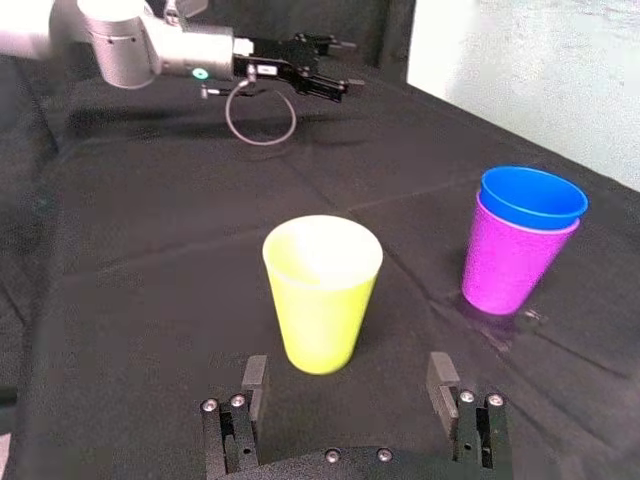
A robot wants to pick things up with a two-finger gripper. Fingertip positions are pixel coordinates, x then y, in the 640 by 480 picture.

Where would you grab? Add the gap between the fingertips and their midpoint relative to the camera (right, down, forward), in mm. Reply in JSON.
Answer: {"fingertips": [[248, 284], [394, 291]], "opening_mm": 83, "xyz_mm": [-1, 24, 225]}

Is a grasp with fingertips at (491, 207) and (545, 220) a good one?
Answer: No

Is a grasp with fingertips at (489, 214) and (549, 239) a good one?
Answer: No

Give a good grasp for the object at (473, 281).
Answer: [[457, 207], [585, 248]]

